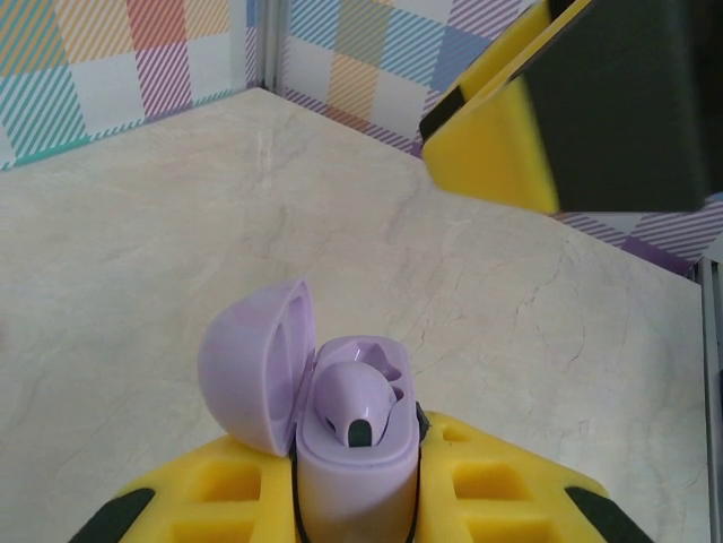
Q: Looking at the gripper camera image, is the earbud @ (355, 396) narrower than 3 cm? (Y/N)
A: Y
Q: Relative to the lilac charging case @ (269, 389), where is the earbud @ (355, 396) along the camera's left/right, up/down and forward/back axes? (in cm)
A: right: 1.3, down: 0.1, forward: 0.1
